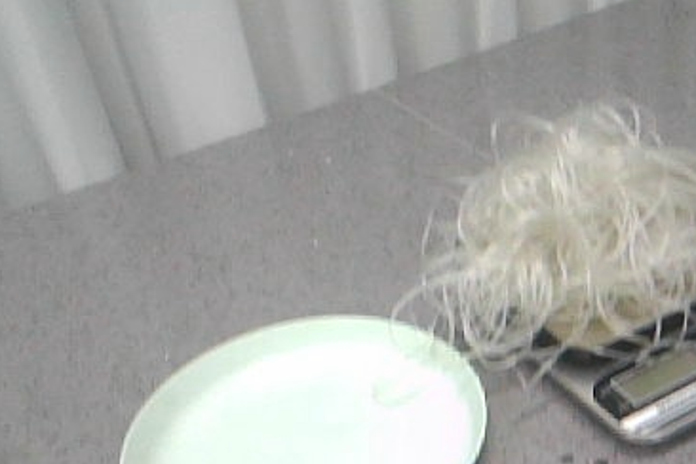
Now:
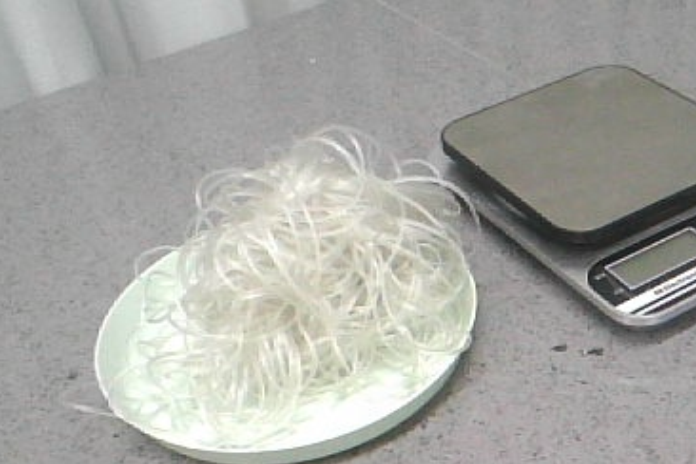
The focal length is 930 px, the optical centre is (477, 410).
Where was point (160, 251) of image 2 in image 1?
[183, 356]
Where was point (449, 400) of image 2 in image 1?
out of view
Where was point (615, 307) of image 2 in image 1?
[619, 421]
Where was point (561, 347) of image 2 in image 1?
[568, 459]
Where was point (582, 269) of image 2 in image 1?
[588, 382]
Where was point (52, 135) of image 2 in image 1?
[78, 234]
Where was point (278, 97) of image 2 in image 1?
[296, 198]
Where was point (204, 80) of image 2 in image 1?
[225, 180]
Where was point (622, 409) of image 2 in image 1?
out of view
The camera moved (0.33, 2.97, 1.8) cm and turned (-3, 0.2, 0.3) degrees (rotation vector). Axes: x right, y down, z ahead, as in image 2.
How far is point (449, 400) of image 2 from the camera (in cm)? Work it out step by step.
Match in image 1: out of view, so can't triangulate
Estimated depth ≈ 42.7 cm
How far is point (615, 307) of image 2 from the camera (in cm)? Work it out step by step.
Match in image 1: (619, 421)
Lens distortion: small
Without the rotation = (619, 421) rotated by (3, -0.2, -0.3) degrees = (616, 372)
Disparity in y = 372 - 307 = 65 px
Pixels from centre = 372 - 410 = -38 px
Depth = (focal length × move down - pixels from centre × move ahead) / disparity = (930 × 2.97 - (-38) × 1.8) / 65 = (2762.1 - (-68.4)) / 65 = 2830.5 / 65 = 43.5 cm
